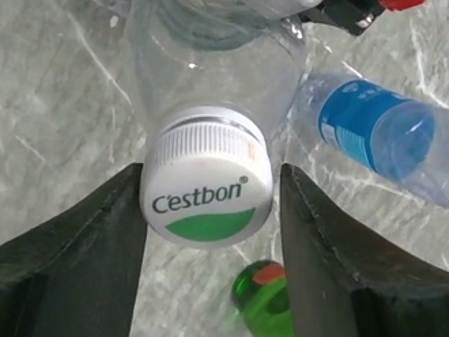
(1) In the wrist camera image, does the blue-labelled bottle seen at column 430, row 148 need to be moved right or left to be at the green bottle seen at column 261, row 300?
(A) left
(B) right
Solution: A
(2) Does the blue-labelled bottle seen at column 430, row 148 have to move farther from or closer to the camera to get to the white bottle cap seen at column 207, row 175?
(A) closer
(B) farther
Solution: A
(3) Going from the green bottle seen at column 261, row 300 to the white bottle cap seen at column 207, row 175, what are the camera-frame left/right, up/down and forward/back distances?
(A) 3 cm to the left / 15 cm down / 35 cm back
(B) 3 cm to the right / 15 cm down / 35 cm back
(C) 3 cm to the left / 15 cm up / 35 cm back
(D) 3 cm to the right / 15 cm up / 35 cm back
Solution: C
(4) To bring the green bottle seen at column 261, row 300 over to the blue-labelled bottle seen at column 430, row 148, does the robot need to move it down or up in the image?
(A) down
(B) up
Solution: B
